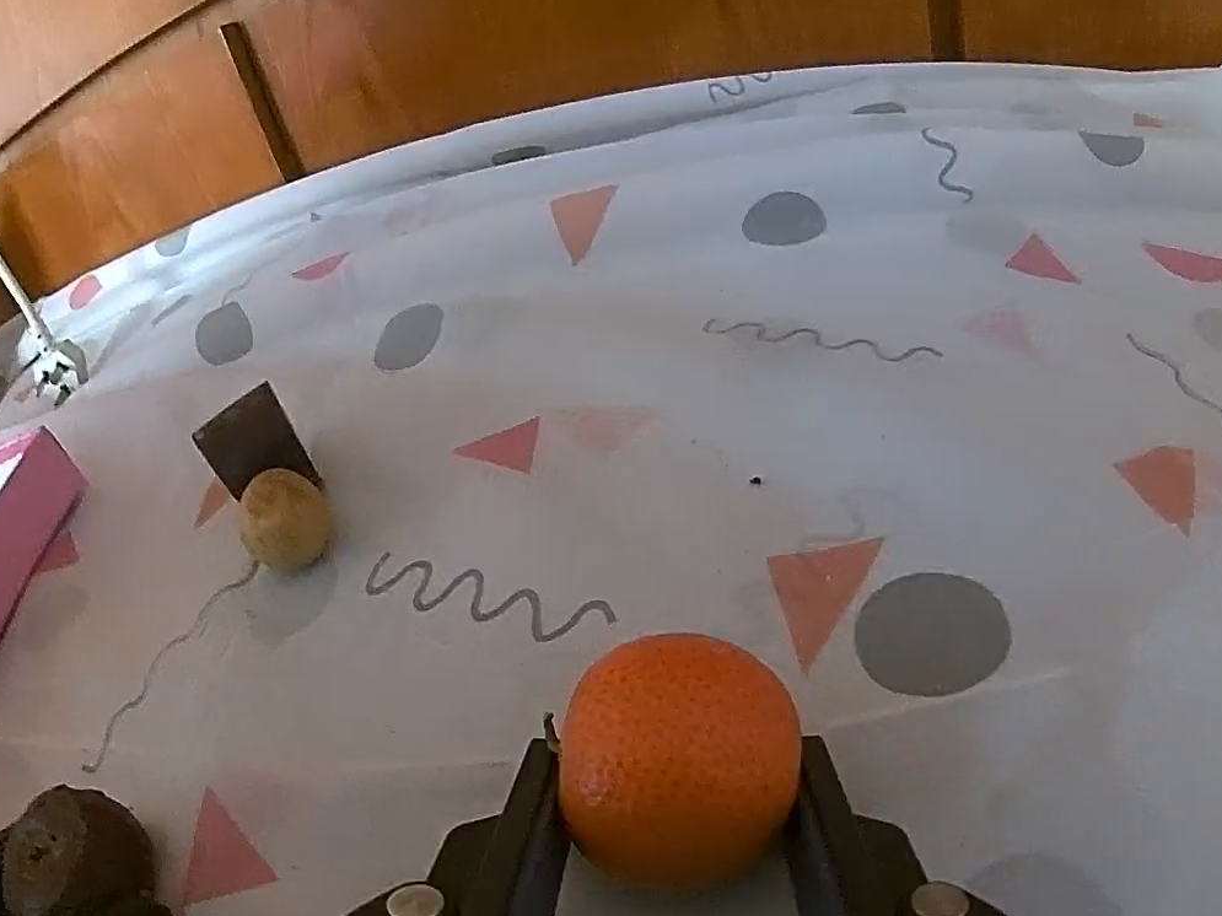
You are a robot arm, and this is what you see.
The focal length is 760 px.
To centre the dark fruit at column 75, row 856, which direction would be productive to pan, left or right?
left
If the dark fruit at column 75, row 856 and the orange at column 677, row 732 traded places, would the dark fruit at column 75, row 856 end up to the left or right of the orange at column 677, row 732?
right
